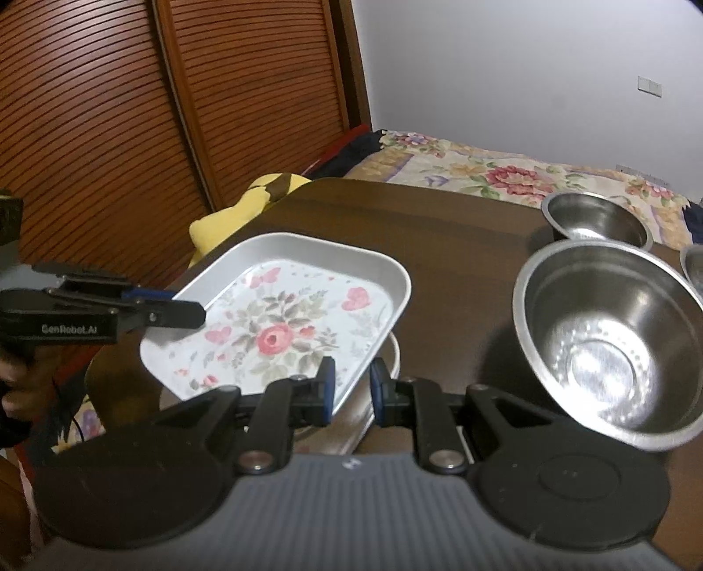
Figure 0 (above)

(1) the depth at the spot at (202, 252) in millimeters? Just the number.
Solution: 558
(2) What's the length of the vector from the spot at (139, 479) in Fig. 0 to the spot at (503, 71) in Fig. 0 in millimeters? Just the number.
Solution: 2237
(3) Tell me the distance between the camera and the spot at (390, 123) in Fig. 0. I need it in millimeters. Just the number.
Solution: 2220
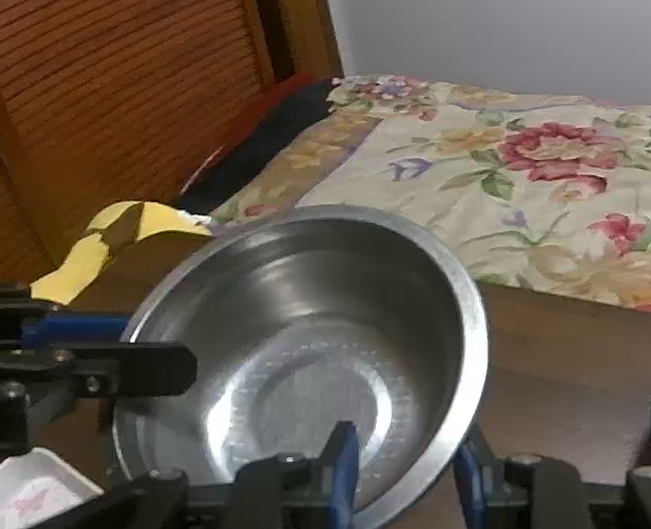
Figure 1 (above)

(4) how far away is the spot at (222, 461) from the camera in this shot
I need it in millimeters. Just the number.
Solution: 181
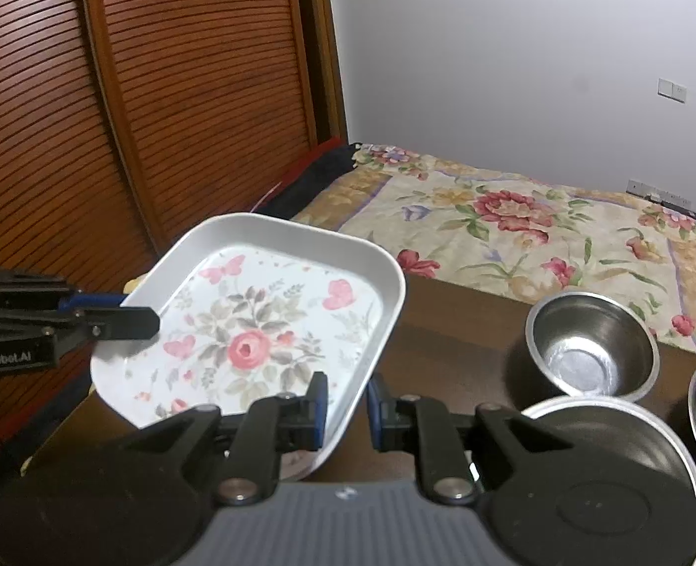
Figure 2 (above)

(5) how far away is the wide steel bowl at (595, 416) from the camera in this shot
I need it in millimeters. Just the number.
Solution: 192
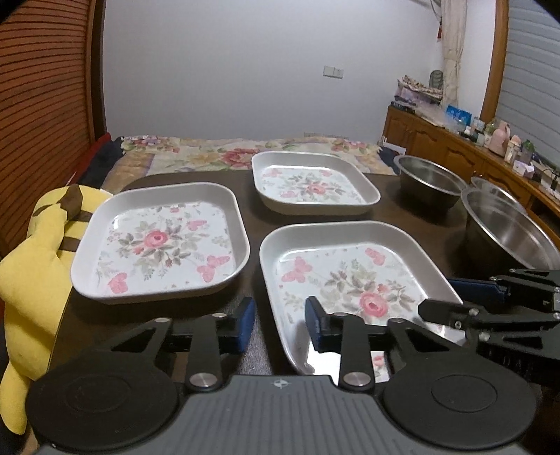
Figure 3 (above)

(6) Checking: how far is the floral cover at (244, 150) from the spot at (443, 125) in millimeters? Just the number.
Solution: 1459
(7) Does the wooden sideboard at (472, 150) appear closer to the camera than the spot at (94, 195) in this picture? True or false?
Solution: false
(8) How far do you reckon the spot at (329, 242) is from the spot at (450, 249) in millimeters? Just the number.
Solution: 166
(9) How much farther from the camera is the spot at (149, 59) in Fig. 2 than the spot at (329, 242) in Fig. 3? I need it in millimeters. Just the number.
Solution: 438
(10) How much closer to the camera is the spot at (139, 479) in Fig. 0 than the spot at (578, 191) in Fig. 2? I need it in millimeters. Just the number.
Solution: 1096
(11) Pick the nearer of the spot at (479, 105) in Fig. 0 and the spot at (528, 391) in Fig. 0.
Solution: spot at (528, 391) in Fig. 0
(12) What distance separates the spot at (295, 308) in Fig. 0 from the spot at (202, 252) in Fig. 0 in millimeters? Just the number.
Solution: 453
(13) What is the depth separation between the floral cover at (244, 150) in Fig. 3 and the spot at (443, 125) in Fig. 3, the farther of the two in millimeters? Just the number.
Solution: 300
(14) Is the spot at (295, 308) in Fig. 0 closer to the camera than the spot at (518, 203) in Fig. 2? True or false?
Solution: true
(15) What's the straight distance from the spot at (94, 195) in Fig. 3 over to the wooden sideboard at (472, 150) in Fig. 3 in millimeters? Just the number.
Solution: 1838
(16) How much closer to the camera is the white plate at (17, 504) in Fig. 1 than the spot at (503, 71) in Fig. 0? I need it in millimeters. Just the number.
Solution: 1187
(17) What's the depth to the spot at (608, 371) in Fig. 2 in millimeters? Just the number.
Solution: 273
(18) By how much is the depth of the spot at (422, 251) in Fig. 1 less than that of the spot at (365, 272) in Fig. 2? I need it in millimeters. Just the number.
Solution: 34
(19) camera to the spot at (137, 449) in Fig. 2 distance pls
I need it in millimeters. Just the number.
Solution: 69
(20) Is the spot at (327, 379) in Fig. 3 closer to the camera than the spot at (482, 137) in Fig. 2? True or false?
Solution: true
